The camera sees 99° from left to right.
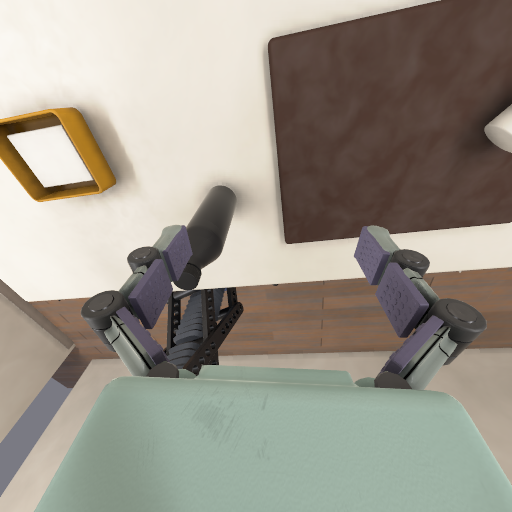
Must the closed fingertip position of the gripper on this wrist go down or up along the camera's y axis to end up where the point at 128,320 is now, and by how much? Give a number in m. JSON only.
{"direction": "down", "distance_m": 0.034}

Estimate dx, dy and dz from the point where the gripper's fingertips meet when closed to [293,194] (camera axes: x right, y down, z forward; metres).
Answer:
(0.067, -0.115, 0.306)

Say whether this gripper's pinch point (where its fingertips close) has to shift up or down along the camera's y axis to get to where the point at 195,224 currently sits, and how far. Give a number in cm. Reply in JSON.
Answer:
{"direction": "up", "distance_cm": 3.6}

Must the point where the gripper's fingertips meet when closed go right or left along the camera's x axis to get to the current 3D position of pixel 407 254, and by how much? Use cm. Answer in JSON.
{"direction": "right", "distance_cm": 6.2}

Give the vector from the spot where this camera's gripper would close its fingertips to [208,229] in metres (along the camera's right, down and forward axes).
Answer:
(-0.079, -0.028, 0.178)

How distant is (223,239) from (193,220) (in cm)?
5.5

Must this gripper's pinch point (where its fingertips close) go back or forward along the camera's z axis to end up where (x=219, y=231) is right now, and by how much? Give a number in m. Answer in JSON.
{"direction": "forward", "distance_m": 0.195}

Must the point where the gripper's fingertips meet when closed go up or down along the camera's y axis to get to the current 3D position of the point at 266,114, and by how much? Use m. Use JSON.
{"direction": "up", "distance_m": 0.237}

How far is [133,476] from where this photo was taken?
0.036 metres

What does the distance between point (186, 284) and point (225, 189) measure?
0.795 ft

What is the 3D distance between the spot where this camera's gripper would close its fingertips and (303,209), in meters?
0.348

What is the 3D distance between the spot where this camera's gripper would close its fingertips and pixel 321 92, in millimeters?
334

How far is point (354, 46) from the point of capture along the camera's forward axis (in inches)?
12.22

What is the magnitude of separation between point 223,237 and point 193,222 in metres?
0.050

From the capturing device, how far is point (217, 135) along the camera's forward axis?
40.4 cm

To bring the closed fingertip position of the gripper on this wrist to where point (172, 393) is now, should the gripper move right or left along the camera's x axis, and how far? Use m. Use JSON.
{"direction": "left", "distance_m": 0.028}

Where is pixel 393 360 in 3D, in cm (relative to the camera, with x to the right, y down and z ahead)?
(4.1, 3.1, 6.6)

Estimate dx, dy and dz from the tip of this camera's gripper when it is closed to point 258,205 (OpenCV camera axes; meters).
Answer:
(-0.005, -0.102, 0.343)

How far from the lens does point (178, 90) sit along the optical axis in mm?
367

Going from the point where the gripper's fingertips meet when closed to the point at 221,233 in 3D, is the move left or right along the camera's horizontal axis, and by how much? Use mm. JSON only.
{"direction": "left", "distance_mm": 63}
